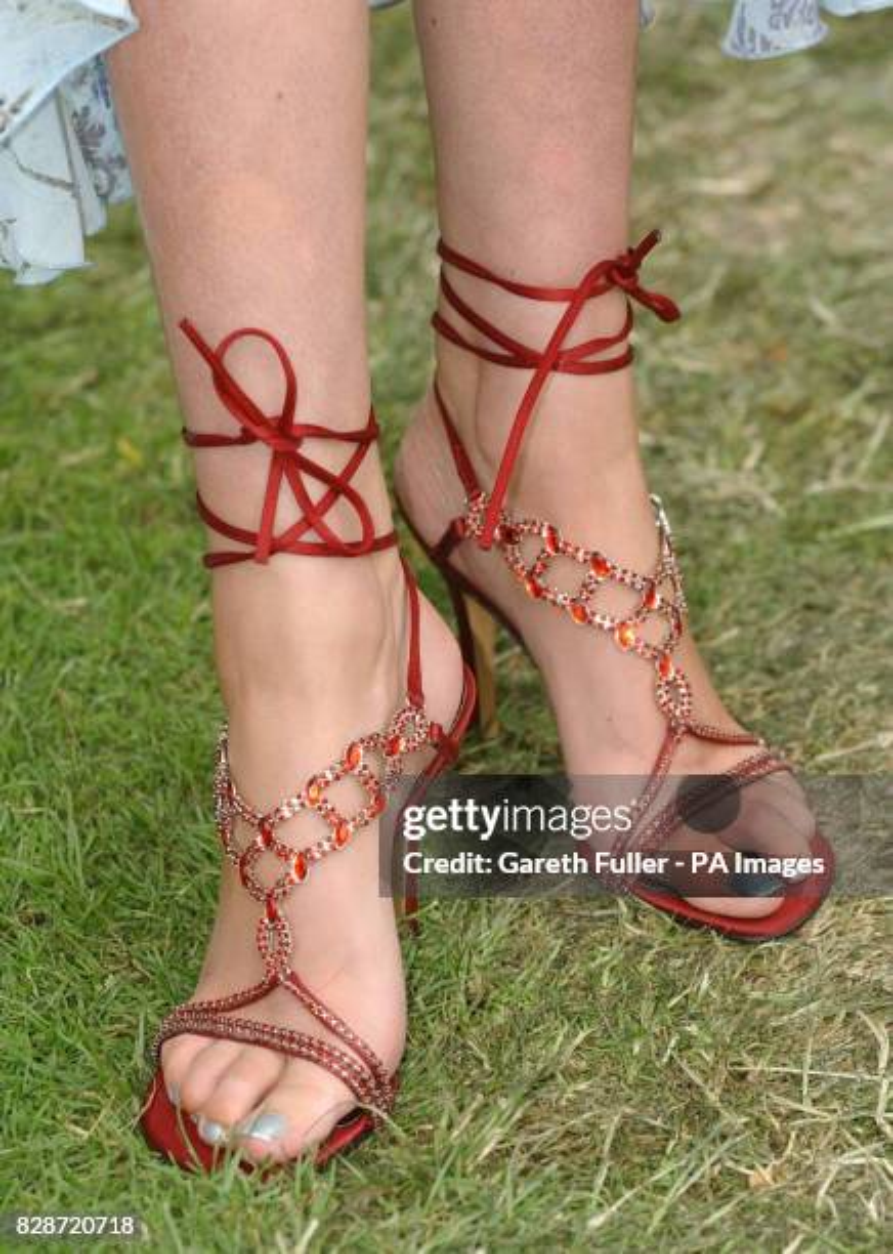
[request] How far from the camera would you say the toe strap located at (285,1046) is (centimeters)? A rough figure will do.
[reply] 107cm
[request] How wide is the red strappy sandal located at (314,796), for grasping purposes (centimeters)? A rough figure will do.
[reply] 8cm
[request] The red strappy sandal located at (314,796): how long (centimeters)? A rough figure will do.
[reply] 31cm
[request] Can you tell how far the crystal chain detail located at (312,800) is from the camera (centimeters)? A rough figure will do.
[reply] 107cm
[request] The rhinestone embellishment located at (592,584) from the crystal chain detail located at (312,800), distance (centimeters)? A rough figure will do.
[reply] 17cm
